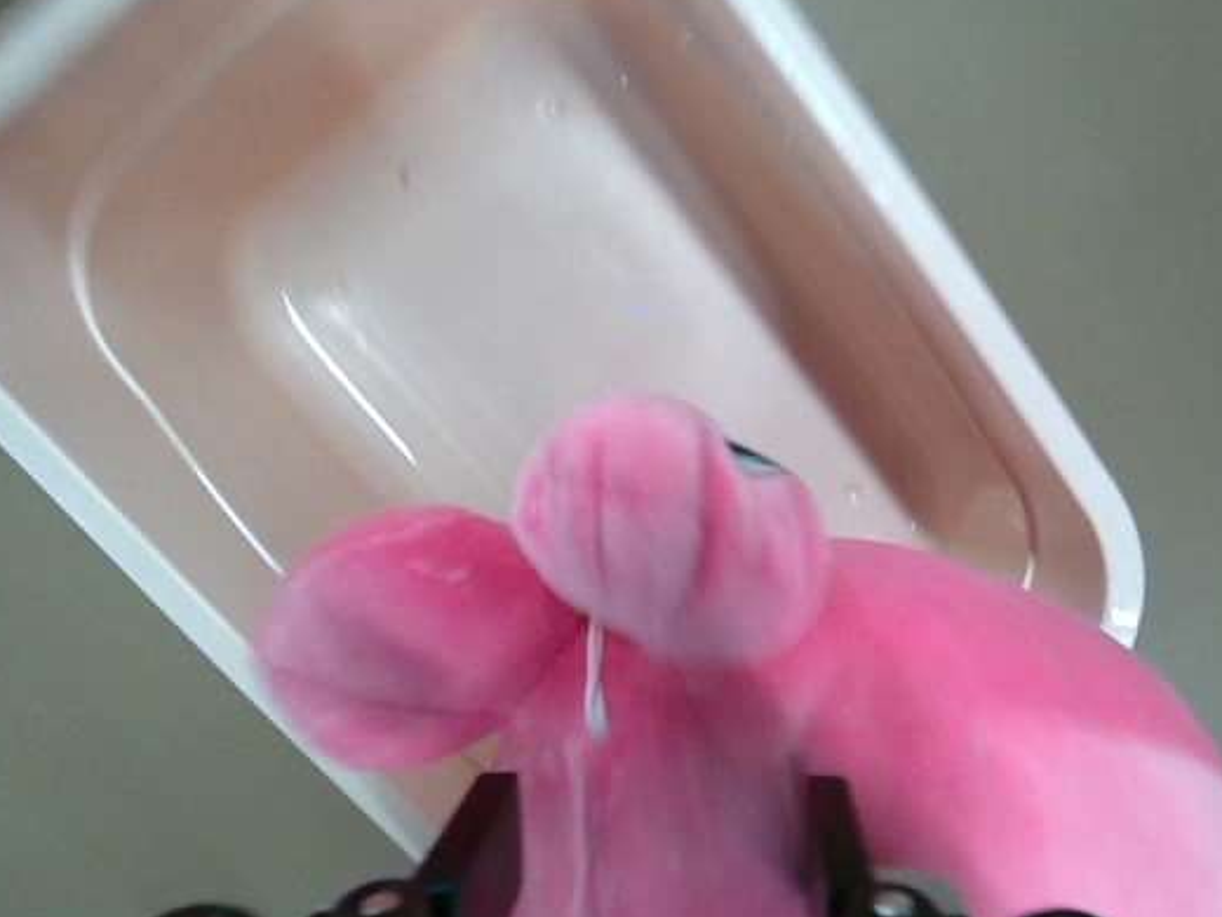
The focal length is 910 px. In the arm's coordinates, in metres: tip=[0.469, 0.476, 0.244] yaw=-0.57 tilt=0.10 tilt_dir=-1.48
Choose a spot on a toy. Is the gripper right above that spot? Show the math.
Toy: pixel (680, 708)
Where the gripper would land: (669, 828)
Error right in the image ≈ 0.002 m
Error up in the image ≈ 0.021 m
Image right, in the arm's axes = (cos(yaw), sin(yaw)) = (cos(-0.57), sin(-0.57)) = (0.842, -0.540)
Image up, in the arm's axes = (-sin(yaw), cos(yaw)) = (0.540, 0.842)
Move = error right × image right + error up × image up = 0.002 × (0.842, -0.540) + 0.021 × (0.540, 0.842) = (0.013, 0.017) m
New position = tip + move = (0.469, 0.476) + (0.013, 0.017) = (0.482, 0.493) m
Distance to move = √(0.013² + 0.017²) = 0.021 m
Lined up (within 0.02 m)? 0.021 ≥ 0.02, so no
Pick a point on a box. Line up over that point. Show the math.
Box: pixel (257, 238)
Where the gripper would land: (669, 828)
Error right in the image ≈ -0.163 m
Error up in the image ≈ 0.124 m
Image right, in the arm's axes = (cos(yaw), sin(yaw)) = (cos(-0.57), sin(-0.57)) = (0.842, -0.540)
Image up, in the arm's axes = (-sin(yaw), cos(yaw)) = (0.540, 0.842)
Move = error right × image right + error up × image up = -0.163 × (0.842, -0.540) + 0.124 × (0.540, 0.842) = (-0.070, 0.192) m
New position = tip + move = (0.469, 0.476) + (-0.070, 0.192) = (0.399, 0.668) m
Distance to move = √((-0.070)² + 0.192²) = 0.204 m
Lined up before the move (within 0.02 m)? 0.204 ≥ 0.02, so no
